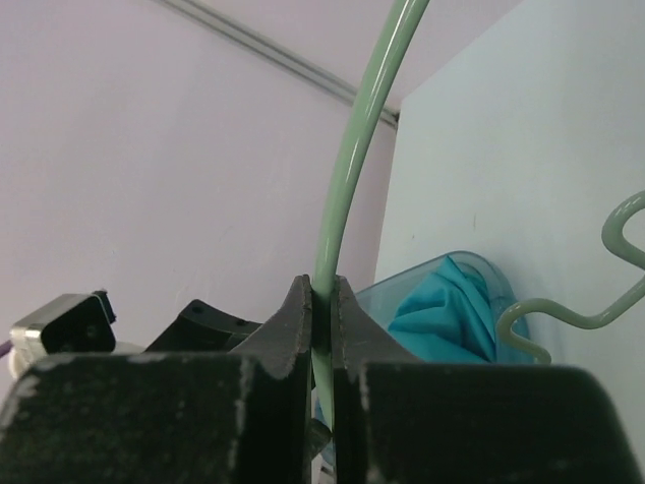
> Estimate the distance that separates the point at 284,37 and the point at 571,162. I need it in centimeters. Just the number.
61.6
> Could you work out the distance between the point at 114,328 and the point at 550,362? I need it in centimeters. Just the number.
60.0
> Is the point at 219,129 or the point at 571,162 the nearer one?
point at 571,162
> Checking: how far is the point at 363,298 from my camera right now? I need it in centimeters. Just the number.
61.9
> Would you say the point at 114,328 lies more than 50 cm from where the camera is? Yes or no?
yes
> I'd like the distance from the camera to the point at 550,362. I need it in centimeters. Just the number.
40.1
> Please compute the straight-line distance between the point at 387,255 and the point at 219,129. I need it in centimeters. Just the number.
40.5
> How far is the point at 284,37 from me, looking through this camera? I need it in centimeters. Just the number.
82.6
